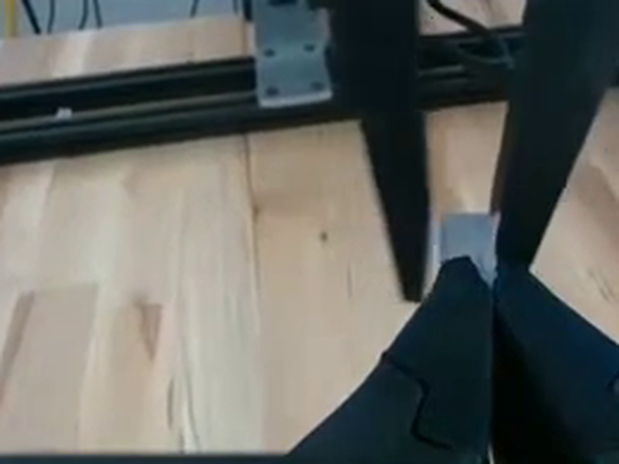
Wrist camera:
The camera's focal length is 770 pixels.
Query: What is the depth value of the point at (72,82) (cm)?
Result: about 58.3 cm
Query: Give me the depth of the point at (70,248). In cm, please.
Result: about 48.1 cm
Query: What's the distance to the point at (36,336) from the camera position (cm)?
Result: about 43.3 cm
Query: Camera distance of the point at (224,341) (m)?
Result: about 0.415 m
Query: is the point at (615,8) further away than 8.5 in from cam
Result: no
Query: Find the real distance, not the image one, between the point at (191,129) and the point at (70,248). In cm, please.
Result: about 11.7 cm
